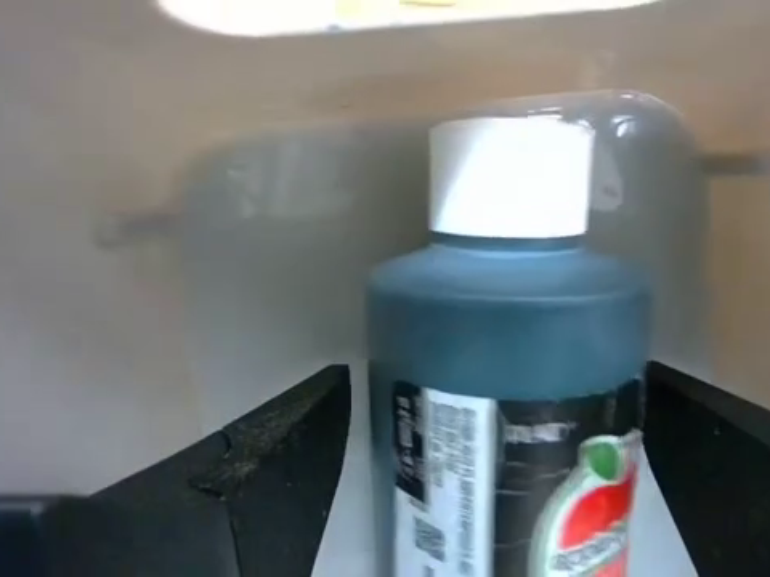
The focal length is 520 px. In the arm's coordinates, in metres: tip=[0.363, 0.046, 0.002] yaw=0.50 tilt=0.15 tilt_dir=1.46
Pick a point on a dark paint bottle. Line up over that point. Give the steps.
Dark paint bottle: pixel (507, 419)
Spot straight below the gripper: (493, 384)
Gap right in the image ≈ -0.003 m
Gap up in the image ≈ 0.009 m (as if seen from straight overhead; perspective puts the point's pixel below the landing spot)
Image right, in the arm's axes = (cos(yaw), sin(yaw)) = (cos(0.50), sin(0.50)) = (0.878, 0.479)
Image up, in the arm's axes = (-sin(yaw), cos(yaw)) = (-0.479, 0.878)
Move = gap right · image right + gap up · image up = -0.003 · (0.878, 0.479) + 0.009 · (-0.479, 0.878) = (-0.007, 0.006) m
Goal = tip + move = (0.363, 0.046) + (-0.007, 0.006) = (0.356, 0.052) m
Length of the move = √((-0.007)² + 0.006²) = 0.009 m
Lined up already (within 0.02 m)? 0.009 < 0.02, so yes
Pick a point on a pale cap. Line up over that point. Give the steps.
Pale cap: pixel (512, 177)
Spot straight below the gripper: (493, 384)
Gap right in the image ≈ -0.002 m
Gap up in the image ≈ 0.043 m
Image right, in the arm's axes = (cos(yaw), sin(yaw)) = (cos(0.50), sin(0.50)) = (0.878, 0.479)
Image up, in the arm's axes = (-sin(yaw), cos(yaw)) = (-0.479, 0.878)
Move = gap right · image right + gap up · image up = -0.002 · (0.878, 0.479) + 0.043 · (-0.479, 0.878) = (-0.022, 0.037) m
Goal = tip + move = (0.363, 0.046) + (-0.022, 0.037) = (0.341, 0.083) m
Length of the move = √((-0.022)² + 0.037²) = 0.043 m
Lined up already (within 0.02 m)? 0.043 ≥ 0.02, so no
